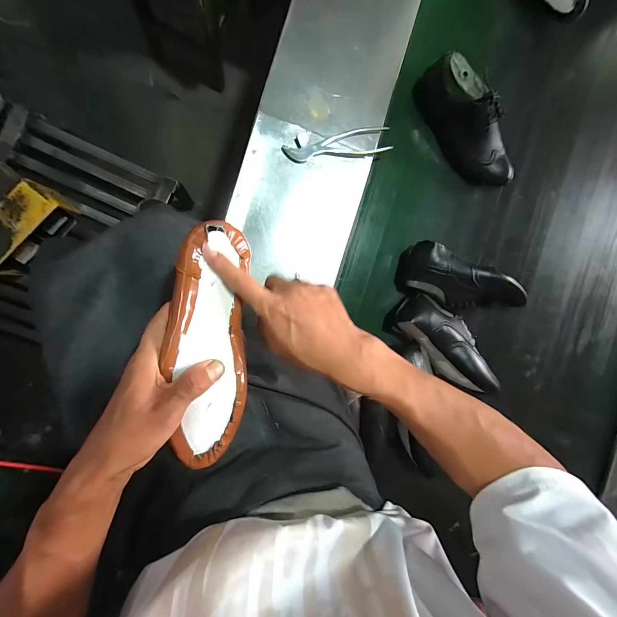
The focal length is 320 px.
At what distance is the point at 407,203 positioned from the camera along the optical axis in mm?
665

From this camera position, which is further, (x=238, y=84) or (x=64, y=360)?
(x=238, y=84)

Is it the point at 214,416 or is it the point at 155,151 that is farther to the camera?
the point at 155,151

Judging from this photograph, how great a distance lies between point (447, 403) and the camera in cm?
31.1

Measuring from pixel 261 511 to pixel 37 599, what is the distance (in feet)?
0.62

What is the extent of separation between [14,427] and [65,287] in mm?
1100

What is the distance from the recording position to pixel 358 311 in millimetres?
651

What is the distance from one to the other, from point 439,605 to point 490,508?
8.9cm

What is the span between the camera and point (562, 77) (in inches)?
27.88

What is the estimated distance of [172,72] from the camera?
1.15 m

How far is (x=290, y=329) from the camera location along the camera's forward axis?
0.32 metres

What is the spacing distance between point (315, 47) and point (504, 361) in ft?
2.41

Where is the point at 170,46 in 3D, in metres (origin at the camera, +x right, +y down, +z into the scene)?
(-0.481, -0.913, 1.120)

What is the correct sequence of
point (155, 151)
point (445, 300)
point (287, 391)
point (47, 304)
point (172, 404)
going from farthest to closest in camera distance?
point (155, 151)
point (445, 300)
point (47, 304)
point (287, 391)
point (172, 404)

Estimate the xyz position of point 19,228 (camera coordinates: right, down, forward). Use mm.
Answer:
(-697, -193, 773)

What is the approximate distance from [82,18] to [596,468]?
7.667 feet

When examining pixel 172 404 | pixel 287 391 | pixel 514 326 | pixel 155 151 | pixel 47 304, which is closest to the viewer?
pixel 172 404

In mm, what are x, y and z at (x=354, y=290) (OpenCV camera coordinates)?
(92, -36, 646)

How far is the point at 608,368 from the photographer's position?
75.6 centimetres

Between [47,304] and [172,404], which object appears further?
[47,304]

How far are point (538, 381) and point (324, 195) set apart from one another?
63.9 centimetres

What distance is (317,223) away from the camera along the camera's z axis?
1.966 feet

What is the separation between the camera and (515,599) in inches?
9.06
